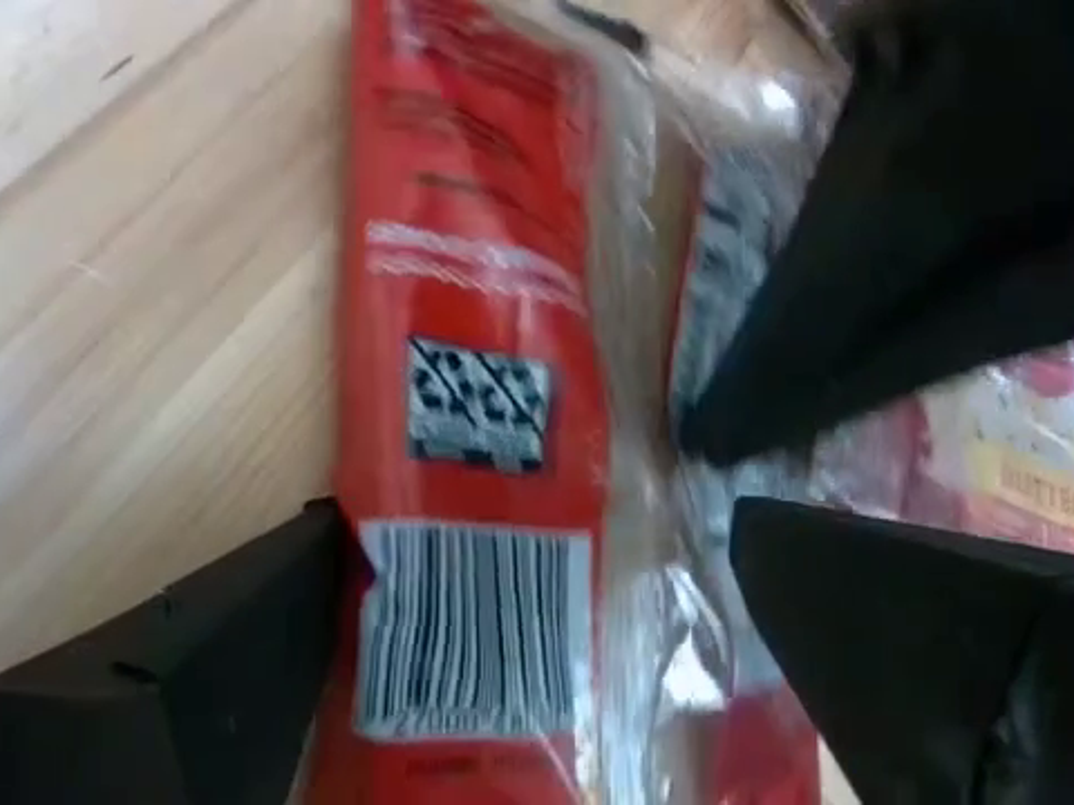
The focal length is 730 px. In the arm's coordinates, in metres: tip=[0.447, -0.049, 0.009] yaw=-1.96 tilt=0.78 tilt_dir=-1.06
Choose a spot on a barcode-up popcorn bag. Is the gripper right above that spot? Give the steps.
Barcode-up popcorn bag: at (470, 423)
Going straight down, the gripper lands at: (531, 537)
Offset right in the picture ~ -0.013 m
Offset up in the picture ~ 0.015 m
Picture right, in the arm's axes = (cos(yaw), sin(yaw)) = (cos(-1.96), sin(-1.96)) = (-0.379, -0.925)
Picture up, in the arm's axes = (-sin(yaw), cos(yaw)) = (0.925, -0.379)
Move = offset right * picture right + offset up * picture up = -0.013 * (-0.379, -0.925) + 0.015 * (0.925, -0.379) = (0.019, 0.006) m
Target = tip + move = (0.447, -0.049) + (0.019, 0.006) = (0.466, -0.043) m
Distance to move = sqrt(0.019**2 + 0.006**2) = 0.01992 m
Lined up (within 0.02 m)? 0.01992 < 0.02, so yes
